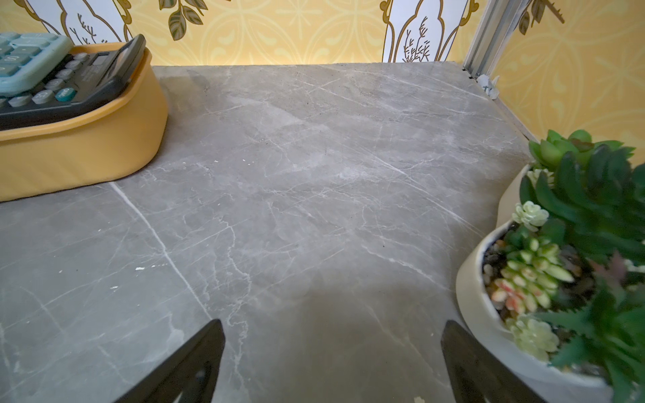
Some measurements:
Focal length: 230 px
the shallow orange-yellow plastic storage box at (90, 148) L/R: Left.
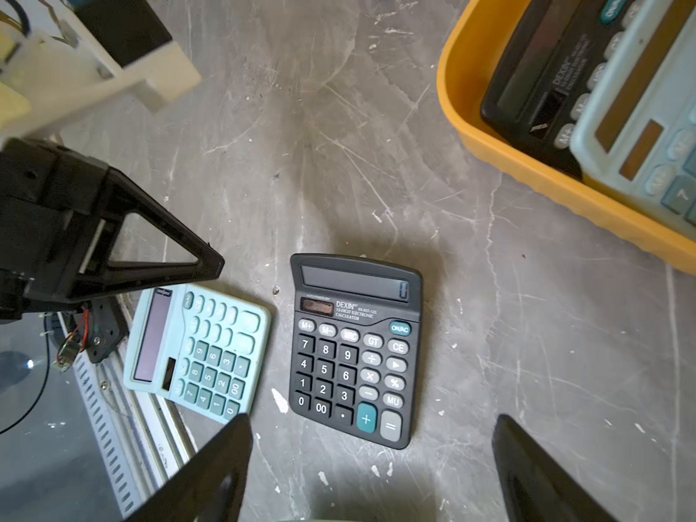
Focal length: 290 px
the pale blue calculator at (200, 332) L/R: Left.
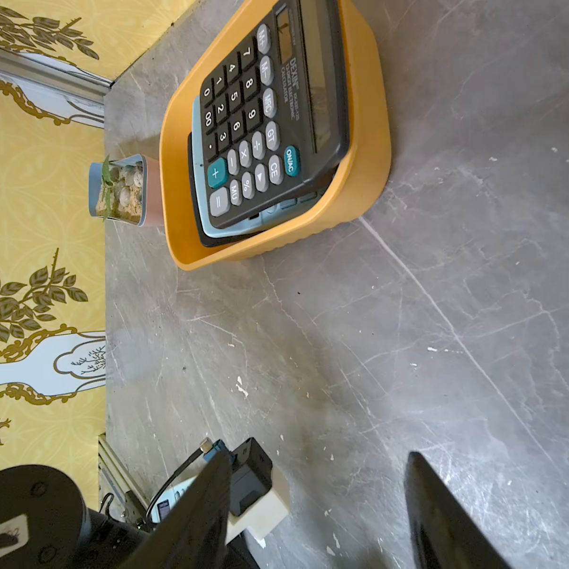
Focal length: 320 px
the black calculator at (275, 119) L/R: Left.
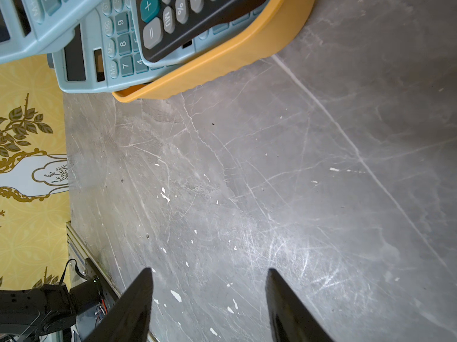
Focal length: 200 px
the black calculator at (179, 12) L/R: Left.
